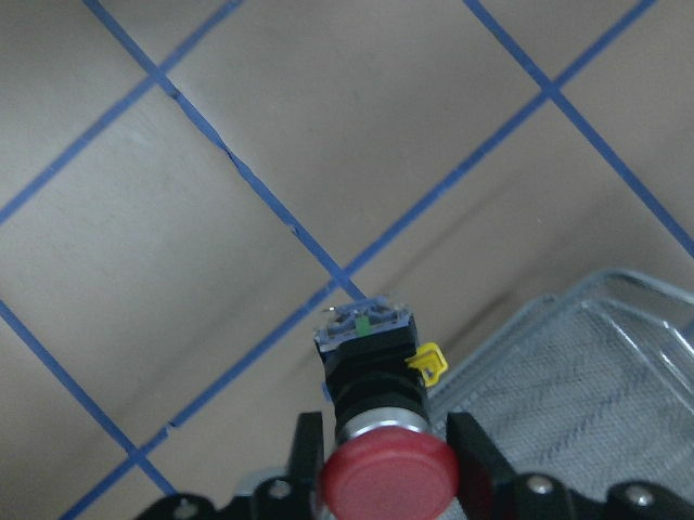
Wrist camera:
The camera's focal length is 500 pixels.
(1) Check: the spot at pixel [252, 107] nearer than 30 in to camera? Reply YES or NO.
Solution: YES.
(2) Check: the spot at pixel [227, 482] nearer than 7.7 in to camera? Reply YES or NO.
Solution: NO.
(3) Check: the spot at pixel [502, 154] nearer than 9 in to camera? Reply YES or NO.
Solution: NO.
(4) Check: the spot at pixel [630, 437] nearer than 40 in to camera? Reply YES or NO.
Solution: YES.
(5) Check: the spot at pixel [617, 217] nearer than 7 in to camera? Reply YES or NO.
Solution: NO.
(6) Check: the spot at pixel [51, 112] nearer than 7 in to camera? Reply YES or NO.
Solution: NO.
